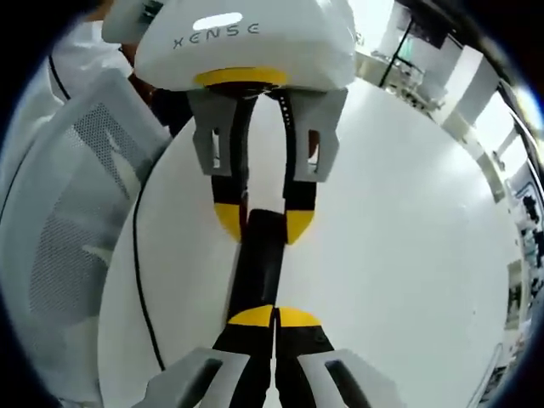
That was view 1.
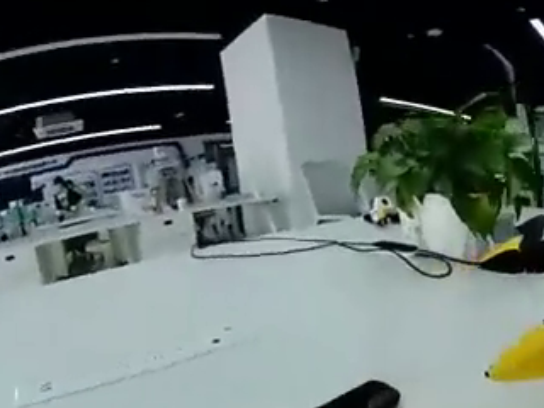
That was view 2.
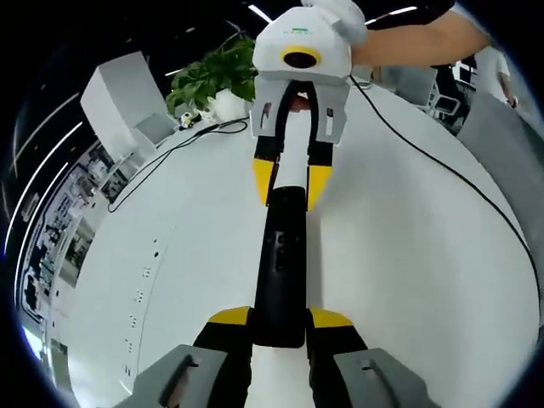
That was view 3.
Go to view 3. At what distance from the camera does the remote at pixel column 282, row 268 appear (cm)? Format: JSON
{"result_cm": 12.4}

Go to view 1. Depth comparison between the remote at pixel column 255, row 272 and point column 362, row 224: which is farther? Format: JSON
{"result": "point column 362, row 224"}

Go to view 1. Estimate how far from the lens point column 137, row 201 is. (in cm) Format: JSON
{"result_cm": 17.3}

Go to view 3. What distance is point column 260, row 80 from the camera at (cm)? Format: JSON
{"result_cm": 12.7}

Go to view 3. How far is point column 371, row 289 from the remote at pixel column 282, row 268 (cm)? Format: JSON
{"result_cm": 8.8}

